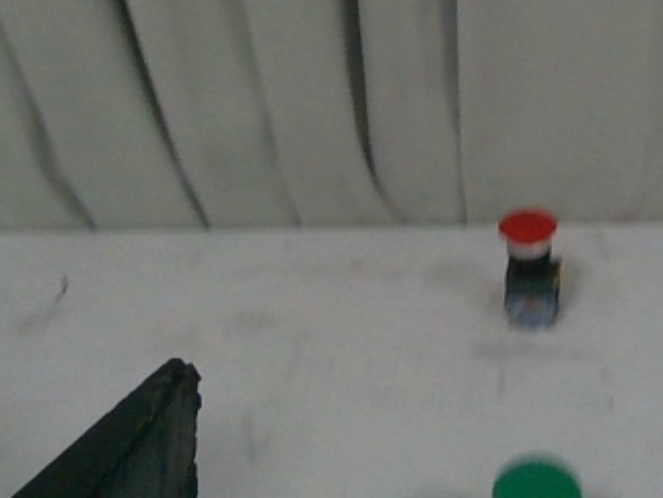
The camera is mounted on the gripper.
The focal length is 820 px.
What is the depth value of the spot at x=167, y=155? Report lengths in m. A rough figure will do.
Close to 0.69 m.
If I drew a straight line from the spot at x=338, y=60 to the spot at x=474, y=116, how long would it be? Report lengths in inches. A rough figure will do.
4 in or so.
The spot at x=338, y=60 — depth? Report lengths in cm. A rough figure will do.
Depth: 58 cm.
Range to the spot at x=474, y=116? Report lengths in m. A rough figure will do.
The camera is 0.59 m from the spot at x=474, y=116.
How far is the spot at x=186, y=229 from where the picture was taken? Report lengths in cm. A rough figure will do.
Looks like 75 cm.
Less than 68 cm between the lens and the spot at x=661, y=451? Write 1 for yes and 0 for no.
1
